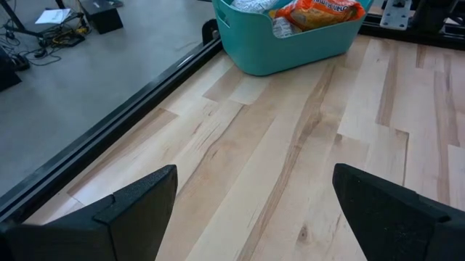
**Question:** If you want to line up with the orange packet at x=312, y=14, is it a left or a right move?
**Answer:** right

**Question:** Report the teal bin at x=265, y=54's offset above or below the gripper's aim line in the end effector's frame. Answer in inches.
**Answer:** 2 in up

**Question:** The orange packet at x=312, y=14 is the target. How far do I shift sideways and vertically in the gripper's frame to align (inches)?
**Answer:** 5 in to the right, then 4 in up

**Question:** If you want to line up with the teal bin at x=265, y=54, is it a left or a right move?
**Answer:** right

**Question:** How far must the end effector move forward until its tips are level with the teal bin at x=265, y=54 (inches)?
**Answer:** 12 in

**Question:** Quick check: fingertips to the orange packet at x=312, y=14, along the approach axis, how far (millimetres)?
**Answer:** 325 mm

